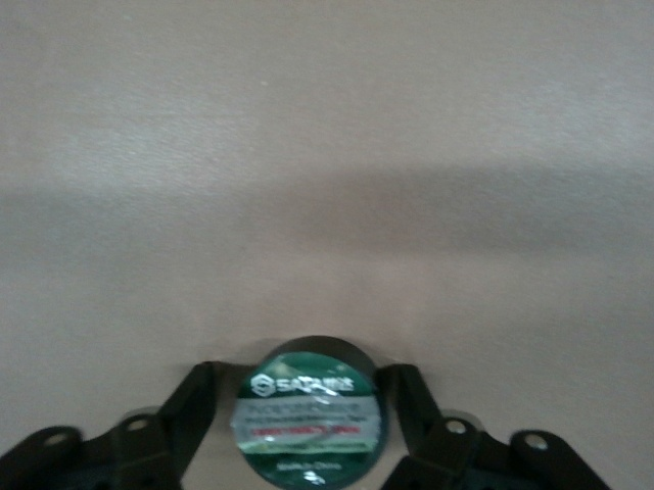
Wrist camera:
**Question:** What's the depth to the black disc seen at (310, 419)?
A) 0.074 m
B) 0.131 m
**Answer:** B)

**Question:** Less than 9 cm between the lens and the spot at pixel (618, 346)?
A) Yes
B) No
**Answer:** B)

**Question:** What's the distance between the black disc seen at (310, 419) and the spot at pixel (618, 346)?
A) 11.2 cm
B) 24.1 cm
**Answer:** A)

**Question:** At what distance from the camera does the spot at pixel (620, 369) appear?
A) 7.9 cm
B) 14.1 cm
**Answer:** B)

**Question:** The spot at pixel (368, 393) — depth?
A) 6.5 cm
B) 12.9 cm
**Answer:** B)

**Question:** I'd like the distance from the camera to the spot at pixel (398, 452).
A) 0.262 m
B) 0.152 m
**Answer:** B)

